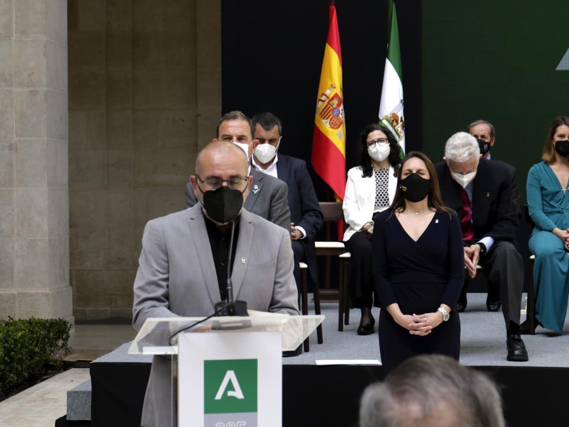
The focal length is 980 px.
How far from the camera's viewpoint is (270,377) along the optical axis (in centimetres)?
271

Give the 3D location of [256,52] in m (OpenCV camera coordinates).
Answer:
(-0.25, -1.47, 8.98)

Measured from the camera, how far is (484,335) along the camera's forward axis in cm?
635

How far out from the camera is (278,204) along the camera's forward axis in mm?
5533

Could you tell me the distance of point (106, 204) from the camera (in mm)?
11375

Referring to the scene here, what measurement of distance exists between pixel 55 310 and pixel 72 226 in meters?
3.39

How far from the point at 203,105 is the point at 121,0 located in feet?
5.11

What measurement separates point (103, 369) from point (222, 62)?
4.30m

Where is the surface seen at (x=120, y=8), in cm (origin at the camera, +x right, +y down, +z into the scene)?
(-190, -237, 1128)

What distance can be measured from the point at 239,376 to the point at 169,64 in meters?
8.92

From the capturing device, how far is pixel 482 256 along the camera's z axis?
594 centimetres

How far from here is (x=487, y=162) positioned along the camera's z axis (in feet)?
20.5

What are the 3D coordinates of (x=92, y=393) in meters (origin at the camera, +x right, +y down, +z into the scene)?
(-1.04, 0.97, 5.28)

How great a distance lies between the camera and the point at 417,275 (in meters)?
4.80

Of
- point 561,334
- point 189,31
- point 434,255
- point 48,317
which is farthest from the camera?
point 189,31

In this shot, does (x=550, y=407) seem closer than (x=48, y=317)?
Yes

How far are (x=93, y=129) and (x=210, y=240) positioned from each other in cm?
850

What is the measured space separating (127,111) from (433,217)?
277 inches

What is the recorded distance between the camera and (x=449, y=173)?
623cm

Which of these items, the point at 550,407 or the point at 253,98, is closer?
the point at 550,407

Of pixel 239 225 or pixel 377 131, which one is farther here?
pixel 377 131

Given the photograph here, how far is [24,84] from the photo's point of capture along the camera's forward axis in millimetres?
8128

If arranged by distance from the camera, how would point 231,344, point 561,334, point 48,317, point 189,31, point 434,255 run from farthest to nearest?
point 189,31 → point 48,317 → point 561,334 → point 434,255 → point 231,344
